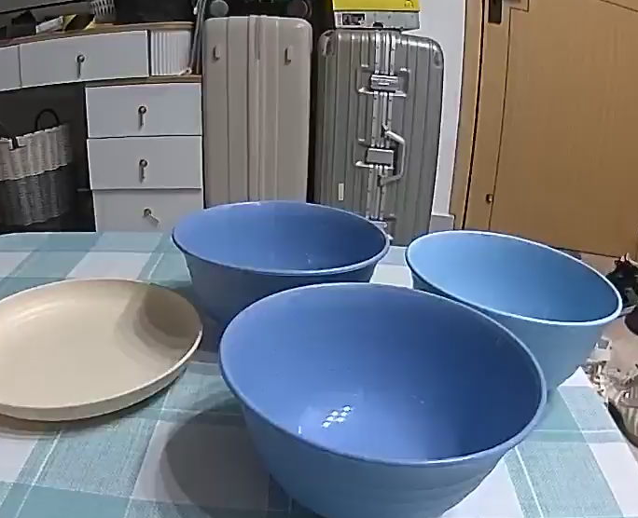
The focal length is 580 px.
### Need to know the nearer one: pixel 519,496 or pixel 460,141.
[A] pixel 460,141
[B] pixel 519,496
B

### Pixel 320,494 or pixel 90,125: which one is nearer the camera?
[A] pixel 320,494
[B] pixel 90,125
A

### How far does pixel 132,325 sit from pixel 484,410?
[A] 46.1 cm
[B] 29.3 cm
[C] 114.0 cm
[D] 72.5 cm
B

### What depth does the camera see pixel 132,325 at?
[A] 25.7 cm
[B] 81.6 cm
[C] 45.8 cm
C

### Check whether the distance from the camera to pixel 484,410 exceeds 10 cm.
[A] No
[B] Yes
B

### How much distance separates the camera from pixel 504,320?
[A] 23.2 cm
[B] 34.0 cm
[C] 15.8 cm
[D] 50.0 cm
B

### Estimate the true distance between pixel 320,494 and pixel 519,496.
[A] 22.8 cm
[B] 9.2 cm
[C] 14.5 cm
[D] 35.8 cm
C

